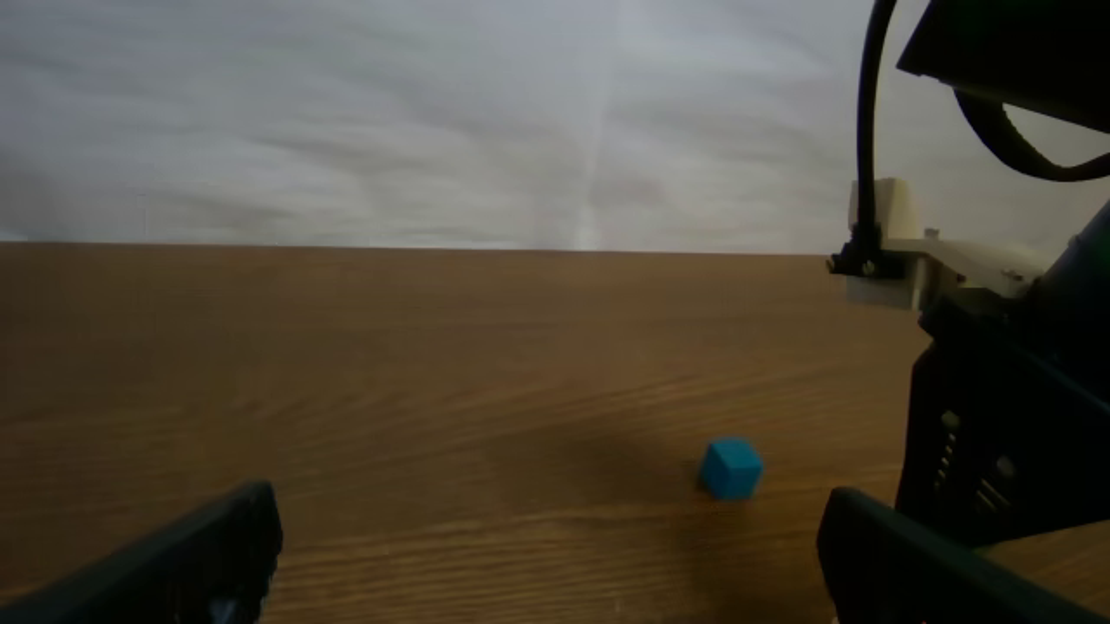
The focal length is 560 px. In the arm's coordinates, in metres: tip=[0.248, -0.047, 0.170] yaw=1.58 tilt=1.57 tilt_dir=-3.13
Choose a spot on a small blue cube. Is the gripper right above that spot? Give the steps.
Small blue cube: at (732, 468)
Spot straight below the gripper: below the picture
Error right in the picture ~ 0.126 m
Error up in the picture ~ 0.204 m
Picture right, in the arm's axes = (cos(yaw), sin(yaw)) = (cos(1.58), sin(1.58)) = (-0.009, 1.000)
Picture up, in the arm's axes = (-sin(yaw), cos(yaw)) = (-1.000, -0.009)
Move = error right * picture right + error up * picture up = 0.126 * (-0.009, 1.000) + 0.204 * (-1.000, -0.009) = (-0.205, 0.124) m
Target = tip + move = (0.248, -0.047) + (-0.205, 0.124) = (0.043, 0.077) m
Length of the move = sqrt((-0.205)**2 + 0.124**2) = 0.240 m
Lined up (within 0.02 m)? 0.240 >= 0.02, so no
